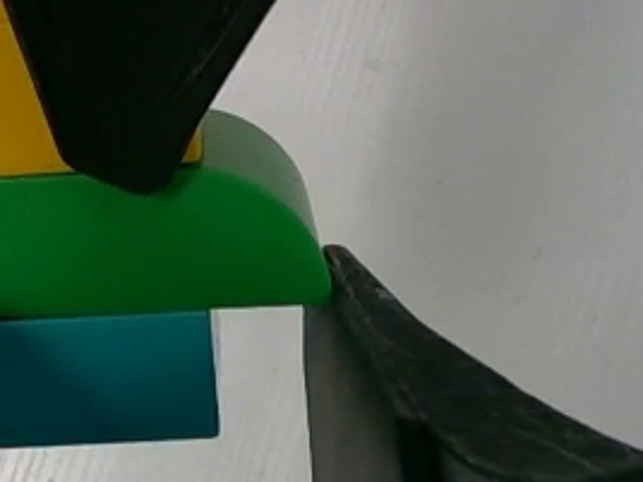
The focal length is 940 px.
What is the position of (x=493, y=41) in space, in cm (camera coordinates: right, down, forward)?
(6.1, -7.2, 34.7)

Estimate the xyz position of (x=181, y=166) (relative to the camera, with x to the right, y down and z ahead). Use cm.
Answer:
(-1.7, -0.9, 11.5)

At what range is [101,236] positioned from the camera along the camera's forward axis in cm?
11.6

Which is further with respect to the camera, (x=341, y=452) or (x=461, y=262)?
(x=461, y=262)

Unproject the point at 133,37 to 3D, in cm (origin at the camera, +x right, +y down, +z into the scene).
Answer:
(-2.0, -2.2, 9.8)

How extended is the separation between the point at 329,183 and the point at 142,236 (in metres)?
0.220

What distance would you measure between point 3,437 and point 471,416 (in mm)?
67

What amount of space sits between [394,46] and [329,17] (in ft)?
0.085

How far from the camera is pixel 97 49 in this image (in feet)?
0.322

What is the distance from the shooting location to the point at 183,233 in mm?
117

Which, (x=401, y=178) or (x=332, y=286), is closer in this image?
(x=332, y=286)

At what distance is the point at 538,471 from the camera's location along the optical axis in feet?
0.227

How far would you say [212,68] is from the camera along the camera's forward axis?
103mm

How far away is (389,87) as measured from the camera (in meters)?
0.341

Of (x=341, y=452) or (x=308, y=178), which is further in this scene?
(x=308, y=178)

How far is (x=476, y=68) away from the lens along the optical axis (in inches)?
13.56

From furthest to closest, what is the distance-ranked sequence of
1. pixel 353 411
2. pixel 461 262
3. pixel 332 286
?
pixel 461 262 → pixel 332 286 → pixel 353 411

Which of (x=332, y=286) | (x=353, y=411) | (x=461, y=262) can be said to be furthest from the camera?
(x=461, y=262)

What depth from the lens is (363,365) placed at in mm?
99

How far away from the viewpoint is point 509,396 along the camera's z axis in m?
0.093

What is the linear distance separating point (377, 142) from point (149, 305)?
0.226 m

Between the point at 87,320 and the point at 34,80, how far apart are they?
0.034 m

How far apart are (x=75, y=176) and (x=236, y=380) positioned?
0.214m
